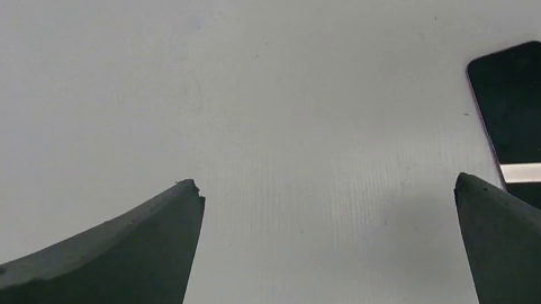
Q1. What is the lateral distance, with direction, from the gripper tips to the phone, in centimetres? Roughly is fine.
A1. Close to 17 cm to the right.

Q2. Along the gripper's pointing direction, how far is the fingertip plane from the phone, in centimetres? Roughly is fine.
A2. 16 cm.

